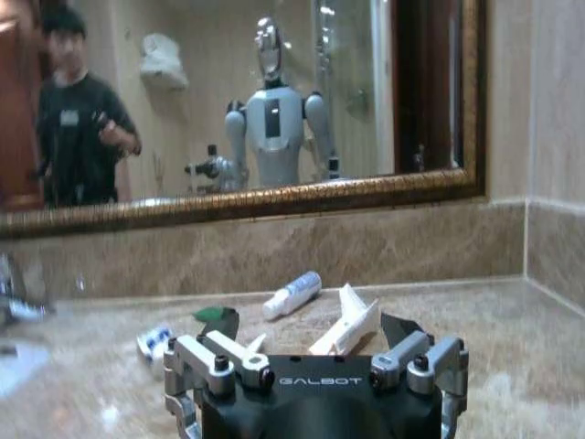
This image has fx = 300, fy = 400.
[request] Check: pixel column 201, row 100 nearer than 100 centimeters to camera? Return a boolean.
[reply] False
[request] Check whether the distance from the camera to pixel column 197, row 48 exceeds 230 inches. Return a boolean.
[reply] False
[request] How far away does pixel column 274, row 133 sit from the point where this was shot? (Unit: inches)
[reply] 55.7
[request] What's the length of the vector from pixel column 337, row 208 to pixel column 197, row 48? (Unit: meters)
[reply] 2.758
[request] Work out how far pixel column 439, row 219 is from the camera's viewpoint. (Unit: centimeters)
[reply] 61.1
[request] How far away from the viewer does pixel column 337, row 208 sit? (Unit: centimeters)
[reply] 63.9
